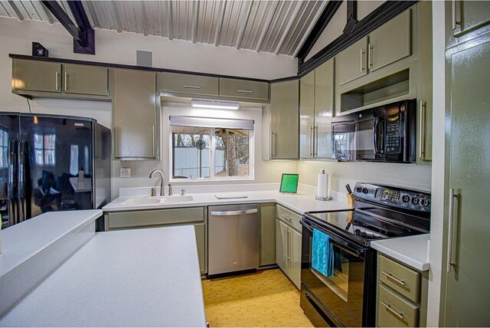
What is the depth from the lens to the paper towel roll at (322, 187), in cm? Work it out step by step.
Edge pixels: (322, 172), (322, 200)
True span parallel to the image plane ≈ 32.8 cm
Apparent span = 200 − 172 = 28 px
Focal length ≈ 230 px
Depth = focal length × true span / apparent span = 230 × 32.8 / 28 = 269.4 cm
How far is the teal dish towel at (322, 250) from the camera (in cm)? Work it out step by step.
Edge pixels: (322, 231), (322, 274)
True span parallel to the image plane ≈ 32.1 cm
Apparent span = 274 − 231 = 43 px
Depth = focal length × true span / apparent span = 230 × 32.1 / 43 = 171.7 cm
